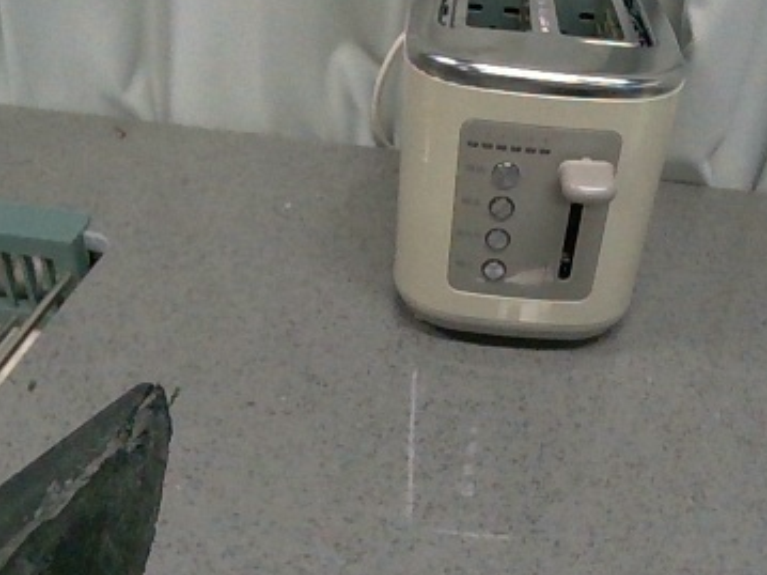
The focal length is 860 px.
1. I need to know whether the cream toaster @ [543, 78] is less than 500 millimetres from the hand's fingertips. (yes/no)
yes
